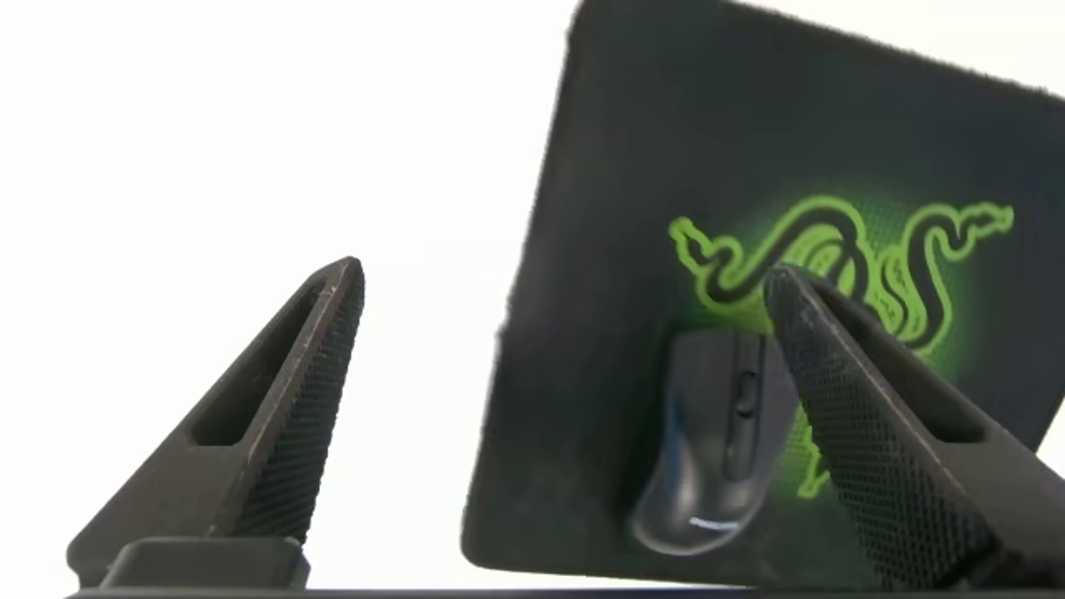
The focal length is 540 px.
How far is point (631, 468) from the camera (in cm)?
23.9
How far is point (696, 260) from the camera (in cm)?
21.6
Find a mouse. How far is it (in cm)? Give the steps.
Position in the image: (716, 441)
Edges: (663, 432), (778, 460)
Span in the image = √((778 - 663)² + (460 - 432)²) = 118 px
True span ≈ 4.7 cm
Distance = focal length · true span / span in the image = 540 · 4.7 / 118 = 21.5 cm
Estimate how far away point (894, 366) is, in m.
0.089
